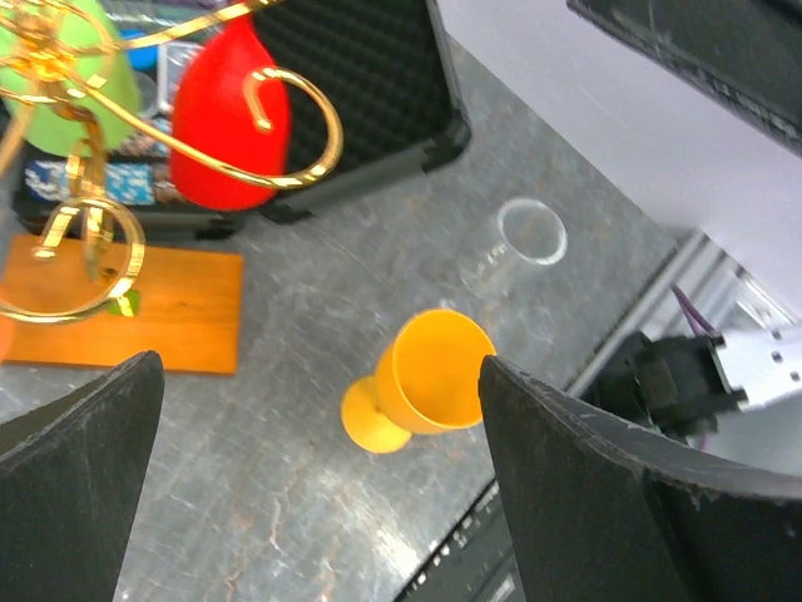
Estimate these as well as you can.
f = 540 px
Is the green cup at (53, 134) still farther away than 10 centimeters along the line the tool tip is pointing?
Yes
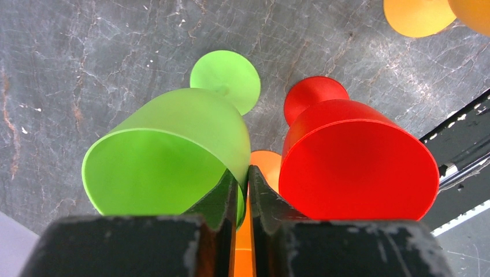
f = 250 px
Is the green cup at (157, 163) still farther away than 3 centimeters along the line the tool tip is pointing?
No
